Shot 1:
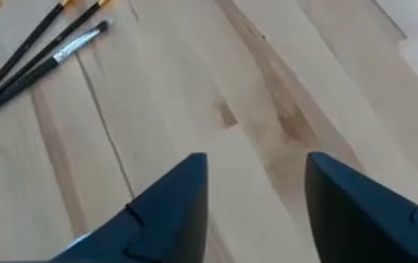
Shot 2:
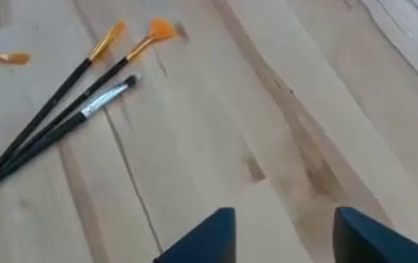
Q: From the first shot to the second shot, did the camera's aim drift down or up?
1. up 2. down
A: 1. up
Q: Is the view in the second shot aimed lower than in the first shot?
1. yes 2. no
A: 2. no
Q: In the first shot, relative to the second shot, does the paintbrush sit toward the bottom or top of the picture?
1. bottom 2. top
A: 2. top
